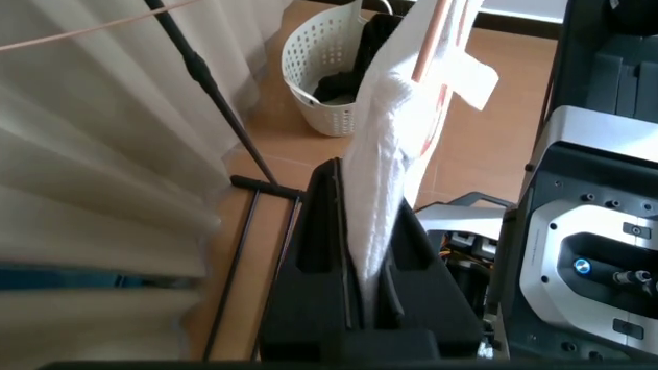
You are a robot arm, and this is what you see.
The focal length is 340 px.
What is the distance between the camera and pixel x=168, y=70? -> About 0.834 meters
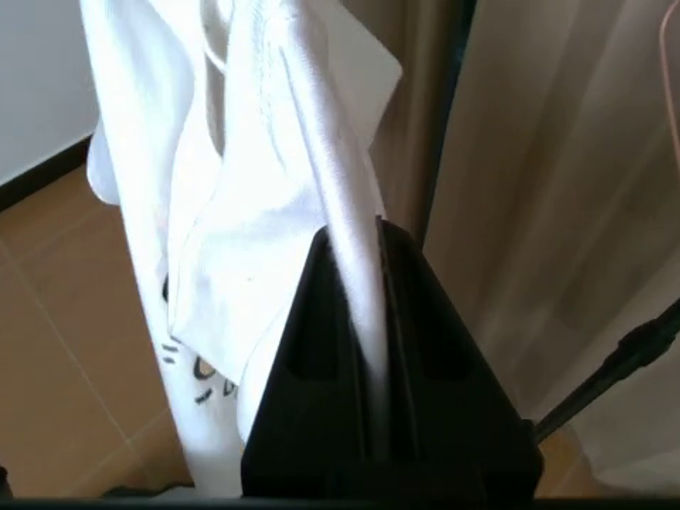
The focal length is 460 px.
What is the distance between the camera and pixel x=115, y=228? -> About 1.450 meters
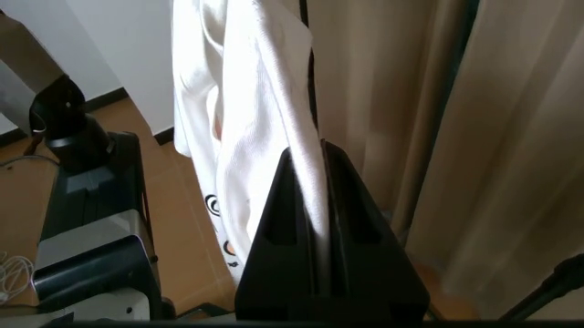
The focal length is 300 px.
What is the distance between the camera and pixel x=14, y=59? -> About 0.336 meters
